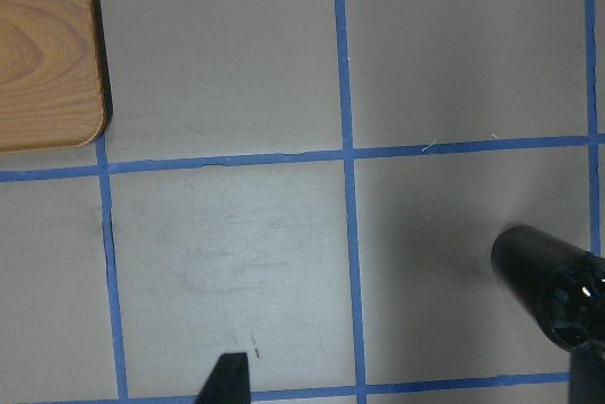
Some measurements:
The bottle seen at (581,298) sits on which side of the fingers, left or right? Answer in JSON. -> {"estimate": "right"}
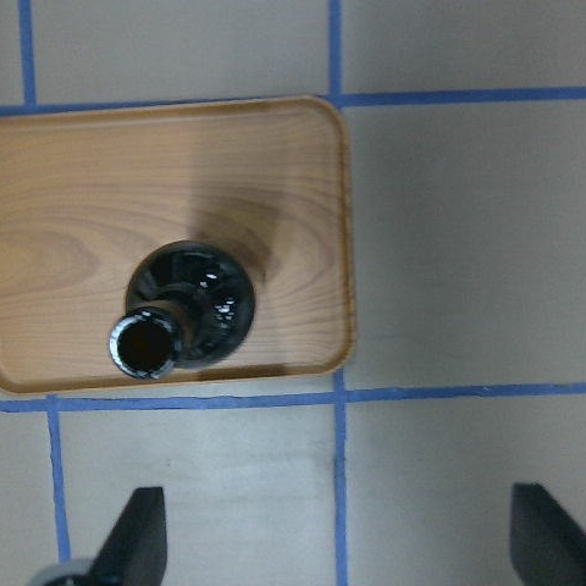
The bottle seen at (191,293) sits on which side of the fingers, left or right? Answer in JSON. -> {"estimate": "left"}
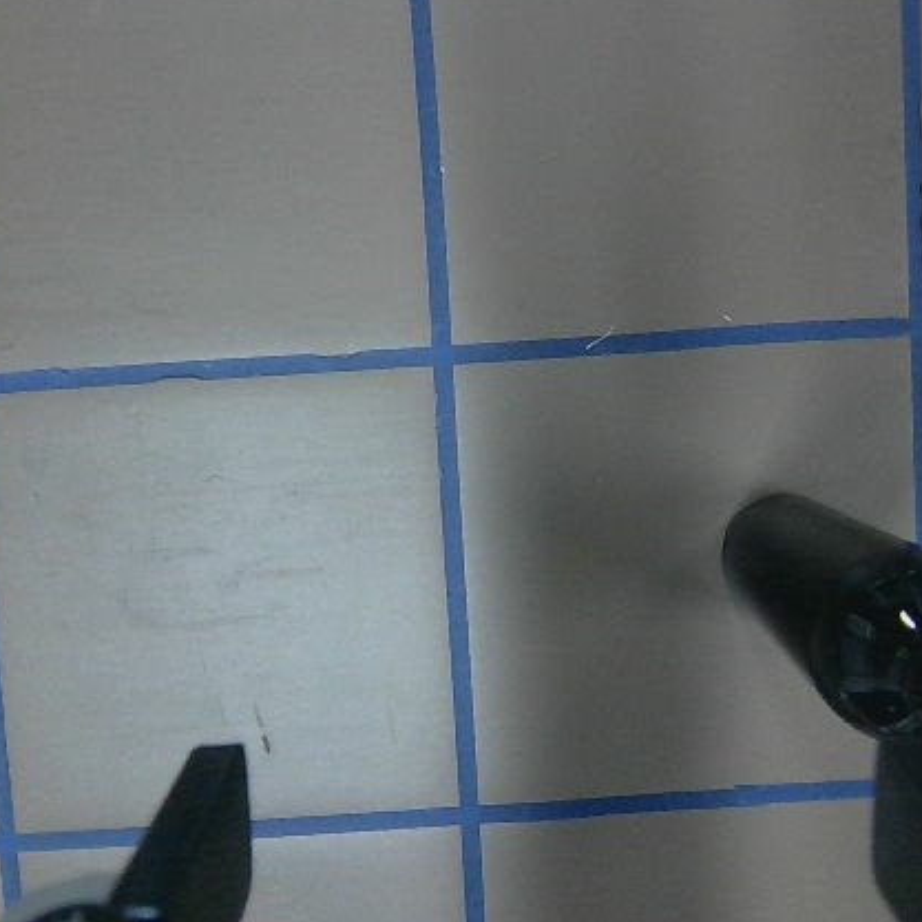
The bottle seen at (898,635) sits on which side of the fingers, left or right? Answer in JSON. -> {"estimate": "right"}
